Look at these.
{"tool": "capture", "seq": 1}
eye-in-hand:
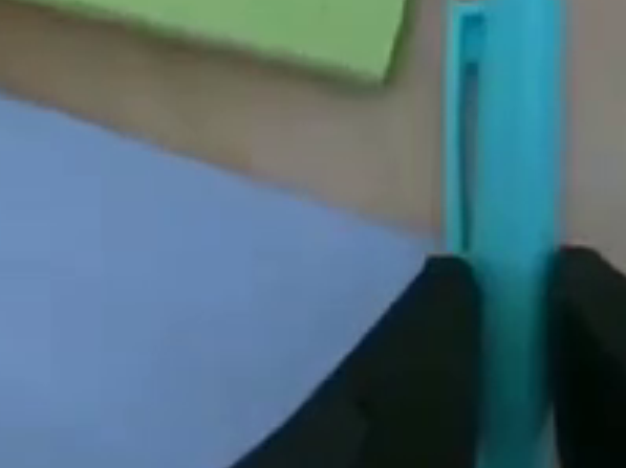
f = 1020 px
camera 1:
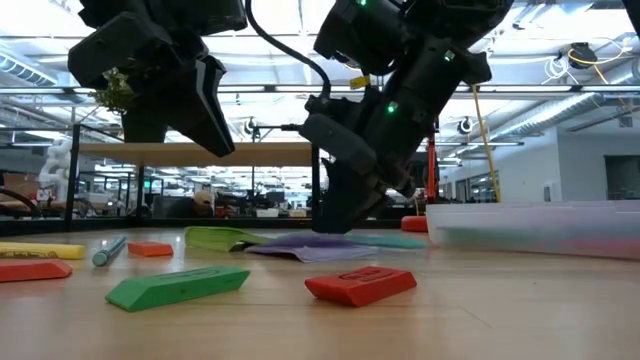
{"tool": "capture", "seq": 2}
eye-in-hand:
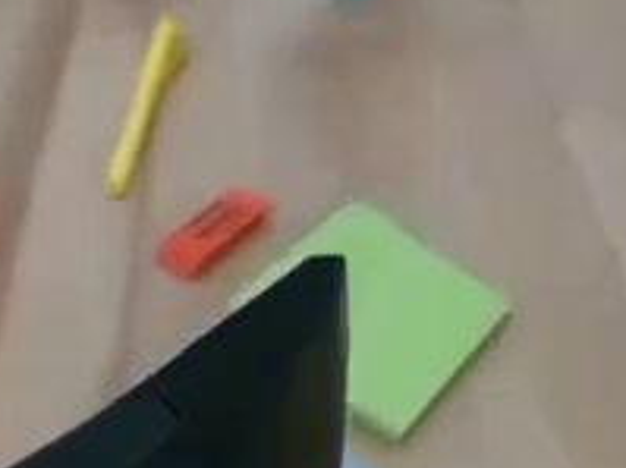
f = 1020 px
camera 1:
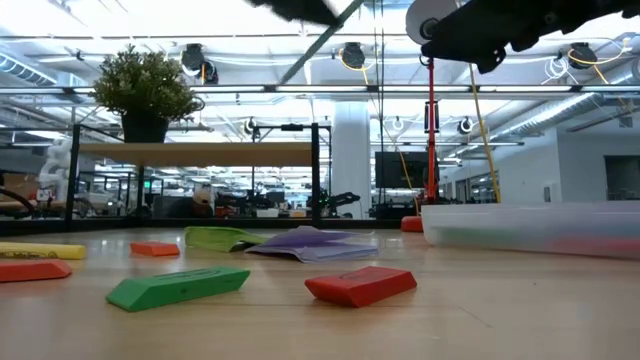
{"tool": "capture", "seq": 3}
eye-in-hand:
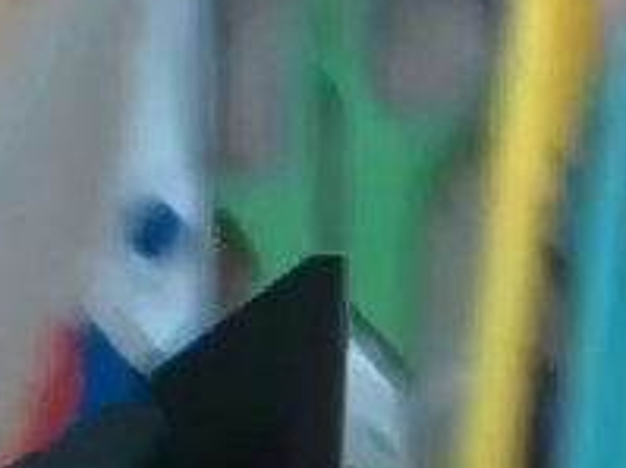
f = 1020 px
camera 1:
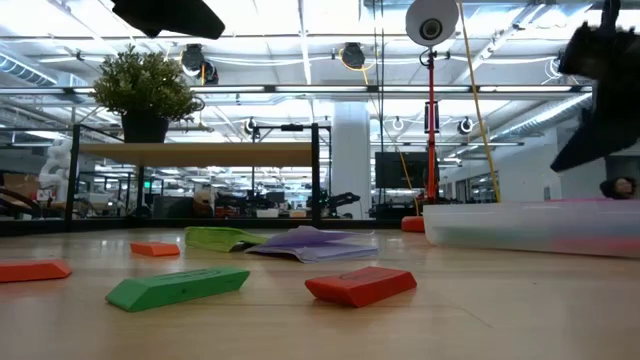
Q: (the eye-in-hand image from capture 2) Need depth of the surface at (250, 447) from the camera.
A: 6.9cm.
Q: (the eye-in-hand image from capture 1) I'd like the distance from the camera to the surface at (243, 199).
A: 12.0cm.
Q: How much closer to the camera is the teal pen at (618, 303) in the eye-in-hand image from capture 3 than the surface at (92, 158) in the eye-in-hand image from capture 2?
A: 27.7cm.
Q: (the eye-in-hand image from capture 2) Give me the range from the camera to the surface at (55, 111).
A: 47.4cm.
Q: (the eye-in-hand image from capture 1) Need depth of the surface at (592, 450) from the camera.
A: 8.5cm.
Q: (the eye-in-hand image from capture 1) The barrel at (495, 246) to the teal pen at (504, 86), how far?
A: 1.7cm.
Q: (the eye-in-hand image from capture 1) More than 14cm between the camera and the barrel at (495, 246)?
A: No.
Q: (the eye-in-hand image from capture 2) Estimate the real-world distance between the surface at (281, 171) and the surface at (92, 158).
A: 8.1cm.
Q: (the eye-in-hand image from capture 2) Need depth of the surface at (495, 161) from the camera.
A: 45.0cm.
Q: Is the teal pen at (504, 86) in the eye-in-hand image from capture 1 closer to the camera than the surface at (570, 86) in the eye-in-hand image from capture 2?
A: Yes.
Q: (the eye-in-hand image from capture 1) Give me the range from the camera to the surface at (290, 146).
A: 12.2cm.
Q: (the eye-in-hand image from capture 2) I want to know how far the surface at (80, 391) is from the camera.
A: 35.5cm.
